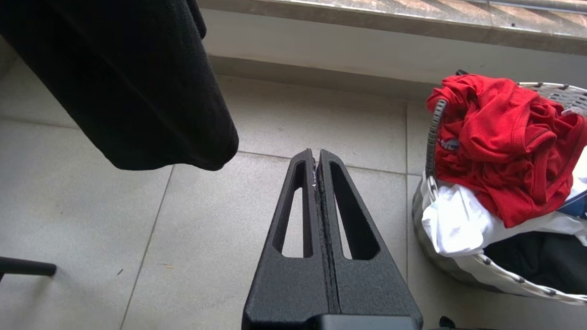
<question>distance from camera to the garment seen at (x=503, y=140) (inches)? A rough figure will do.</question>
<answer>17</answer>
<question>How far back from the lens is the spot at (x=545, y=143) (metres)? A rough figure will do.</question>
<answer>0.43</answer>
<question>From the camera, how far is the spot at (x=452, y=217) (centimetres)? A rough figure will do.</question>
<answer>46</answer>
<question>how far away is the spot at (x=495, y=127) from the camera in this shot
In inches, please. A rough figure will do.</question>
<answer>17</answer>
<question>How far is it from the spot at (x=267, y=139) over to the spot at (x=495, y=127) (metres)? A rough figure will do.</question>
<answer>0.56</answer>
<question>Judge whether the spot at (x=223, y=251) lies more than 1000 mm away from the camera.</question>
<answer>Nope.</answer>
